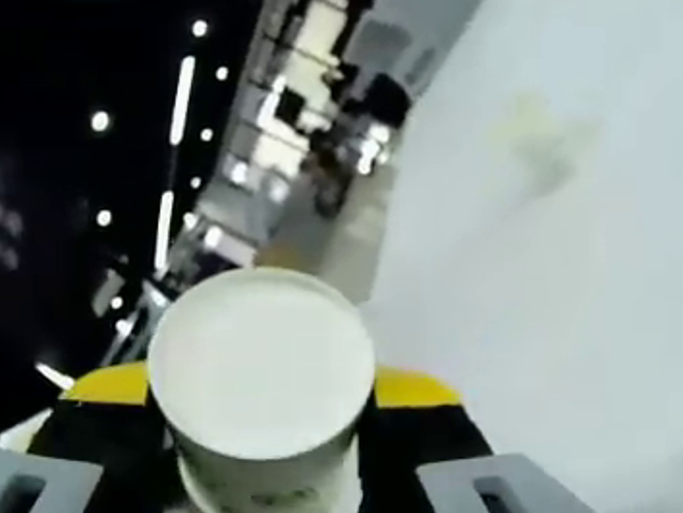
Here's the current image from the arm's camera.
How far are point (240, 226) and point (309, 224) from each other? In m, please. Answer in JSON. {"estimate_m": 1.05}
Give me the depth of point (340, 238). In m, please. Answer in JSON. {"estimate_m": 4.92}
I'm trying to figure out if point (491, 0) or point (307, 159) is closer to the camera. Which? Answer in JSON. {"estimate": "point (491, 0)"}
